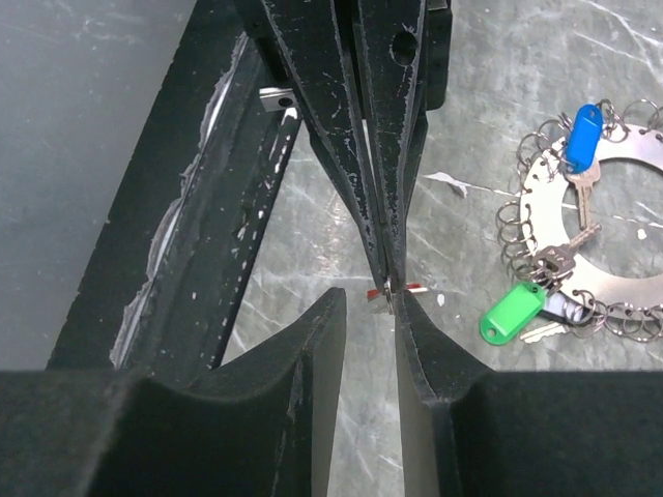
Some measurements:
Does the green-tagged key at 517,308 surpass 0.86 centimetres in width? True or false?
True.

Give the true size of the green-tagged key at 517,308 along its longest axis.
Approximately 5.0 centimetres.

